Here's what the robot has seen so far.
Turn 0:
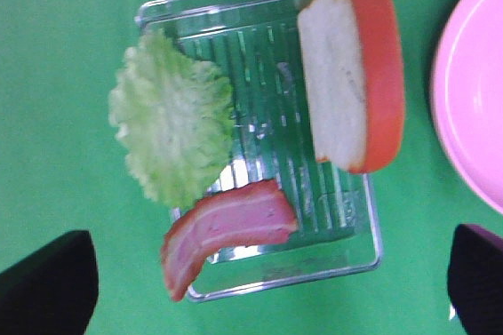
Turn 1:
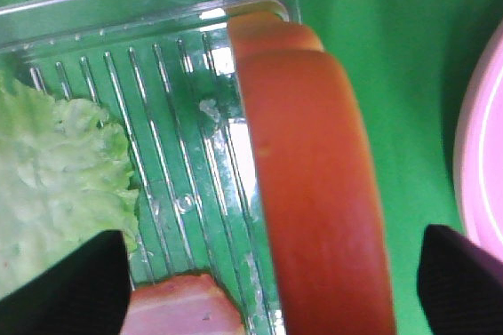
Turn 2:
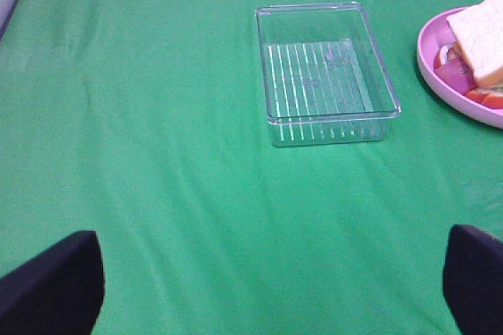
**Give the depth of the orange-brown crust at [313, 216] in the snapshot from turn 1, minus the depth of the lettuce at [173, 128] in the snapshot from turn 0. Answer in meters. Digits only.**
-0.232

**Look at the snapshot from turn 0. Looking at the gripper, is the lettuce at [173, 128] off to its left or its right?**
left

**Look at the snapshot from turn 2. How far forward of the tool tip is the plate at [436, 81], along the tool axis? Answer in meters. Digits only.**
0.379

